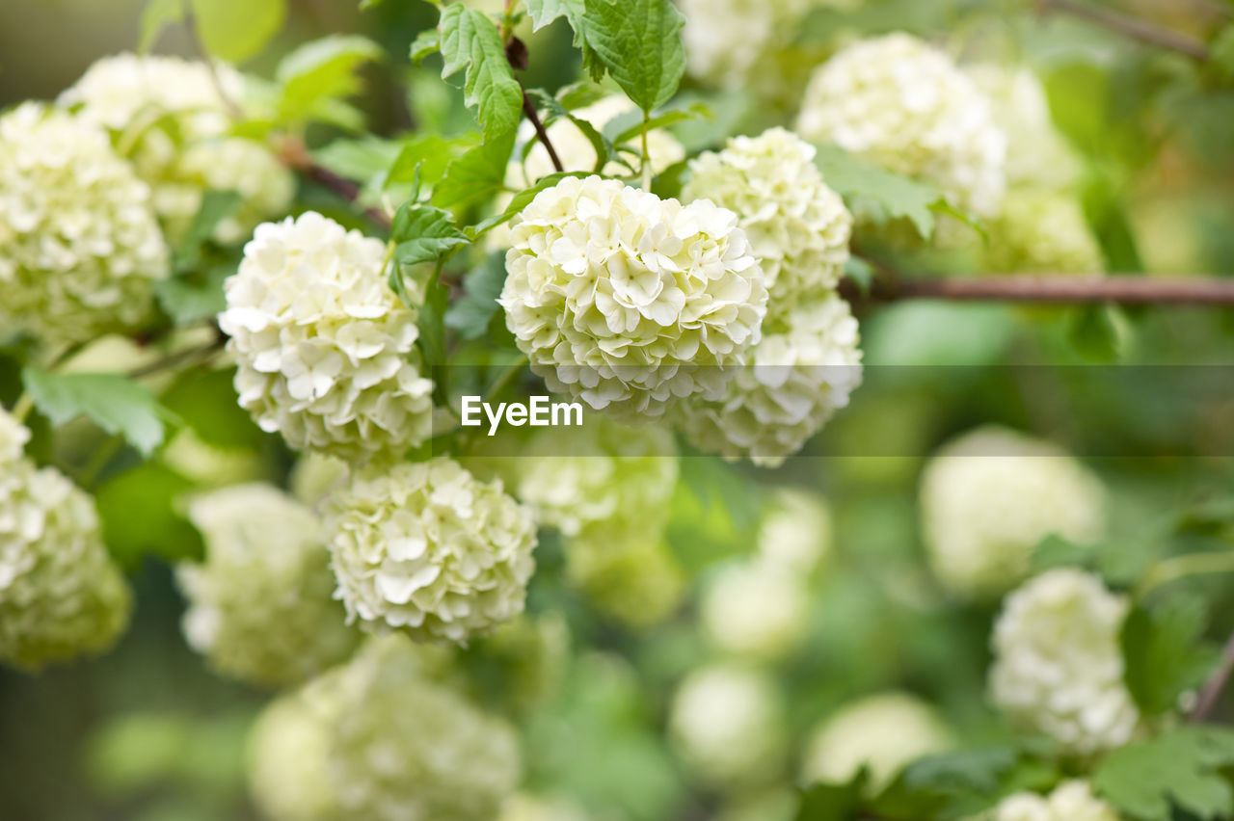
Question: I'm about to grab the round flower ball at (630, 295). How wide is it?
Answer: 6.2 cm

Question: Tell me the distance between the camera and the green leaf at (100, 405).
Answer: 46.5 cm

